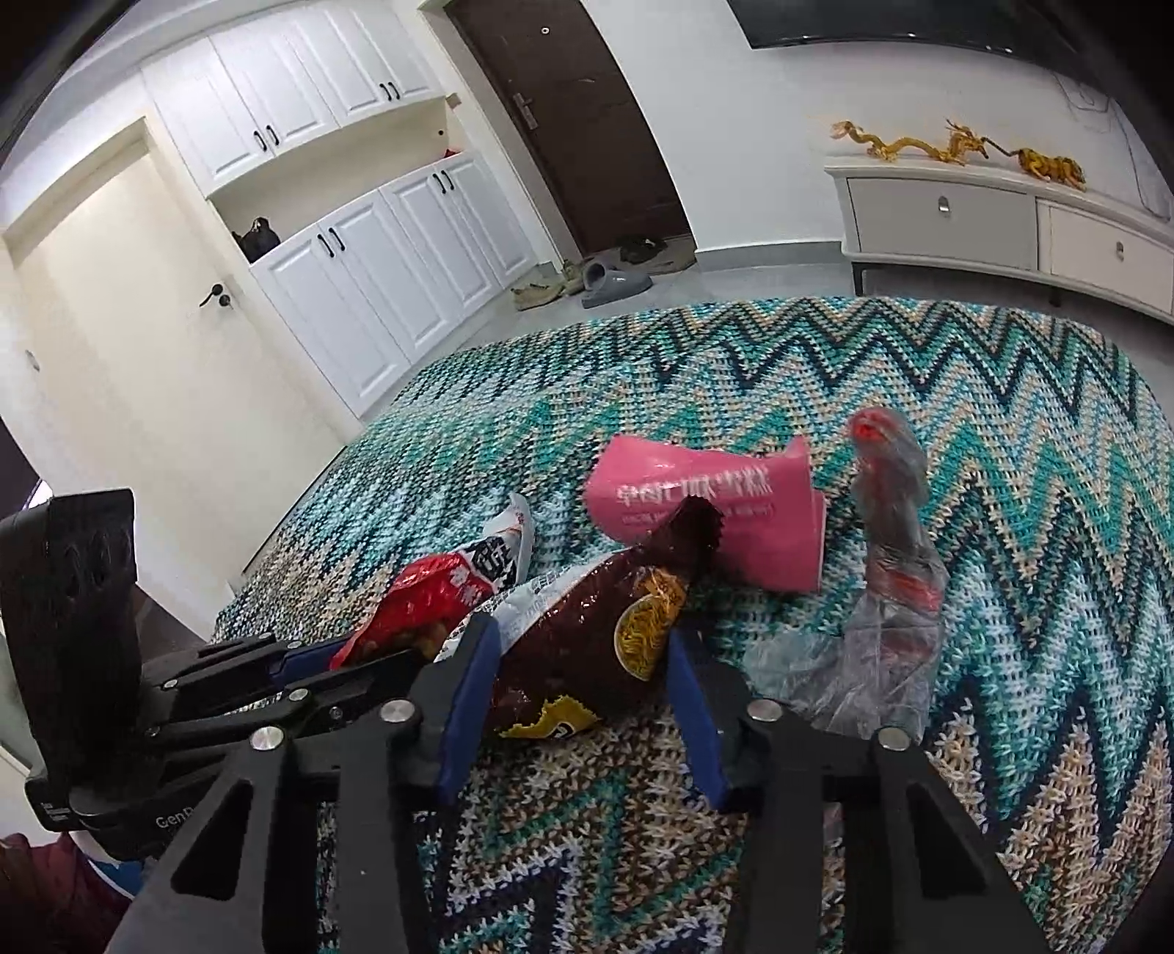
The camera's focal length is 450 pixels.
### Keeping the pink plastic wrapper located at [768, 501] visible while masking the dark brown glossy noodle packet located at [585, 664], from which side of the image should a card slide in: left or right? Answer in JSON.
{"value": "left"}

### Suppose someone rolled the dark brown glossy noodle packet located at [585, 664] directly at the pink plastic wrapper located at [768, 501]. Would it head toward the left or right of the photo? Answer in JSON.
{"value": "right"}

### A horizontal line sweeps up the photo from the bottom edge. Which of the pink plastic wrapper located at [768, 501] or the dark brown glossy noodle packet located at [585, 664] does it touch first? Answer in JSON.
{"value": "the dark brown glossy noodle packet"}

